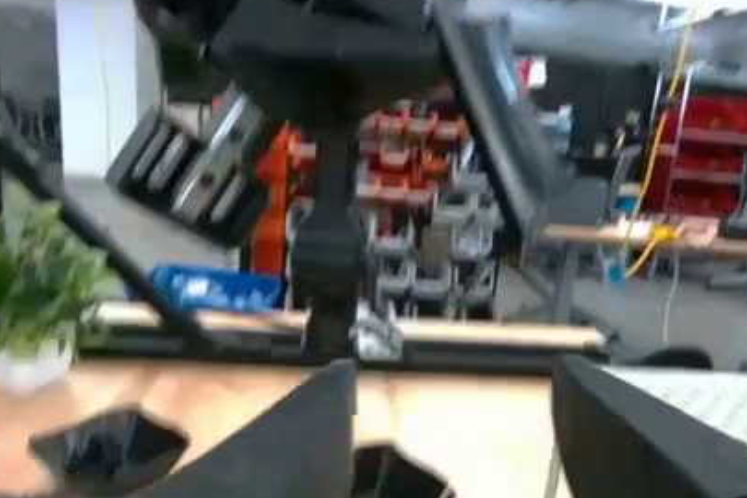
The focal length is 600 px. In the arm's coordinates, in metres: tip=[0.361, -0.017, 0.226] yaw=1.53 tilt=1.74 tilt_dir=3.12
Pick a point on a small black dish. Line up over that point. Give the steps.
Small black dish: at (107, 456)
Going straight down, the gripper lands: below the image
Offset right in the image ≈ -0.218 m
Offset up in the image ≈ 0.314 m
Image right, in the arm's axes = (cos(yaw), sin(yaw)) = (cos(1.53), sin(1.53)) = (0.041, 0.999)
Image up, in the arm's axes = (-sin(yaw), cos(yaw)) = (-0.999, 0.041)
Move = offset right · image right + offset up · image up = -0.218 · (0.041, 0.999) + 0.314 · (-0.999, 0.041) = (-0.323, -0.205) m
New position = tip + move = (0.361, -0.017) + (-0.323, -0.205) = (0.038, -0.222) m
Length of the move = √((-0.323)² + (-0.205)²) = 0.383 m
Lined up to begin with (within 0.02 m)? 0.383 ≥ 0.02, so no
